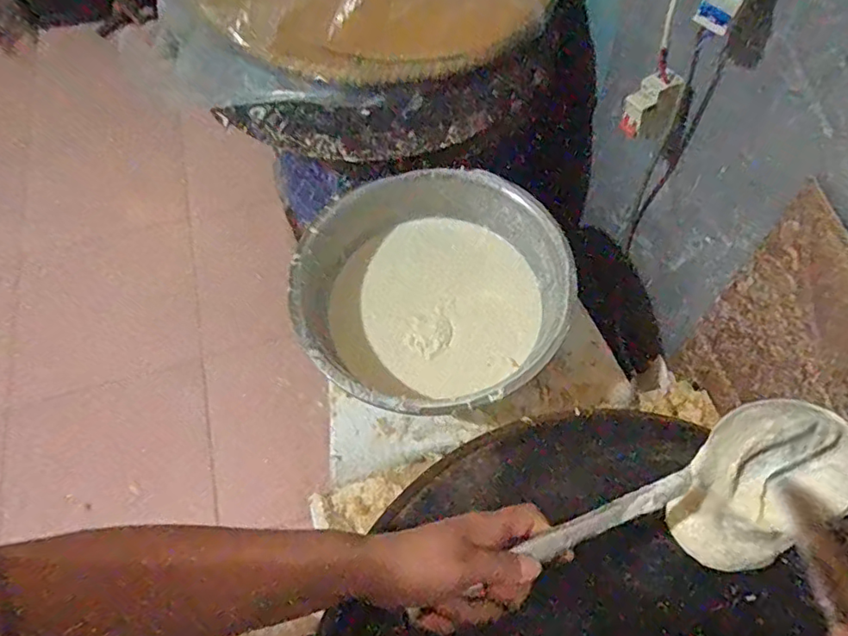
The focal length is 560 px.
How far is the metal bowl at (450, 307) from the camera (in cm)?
85.1
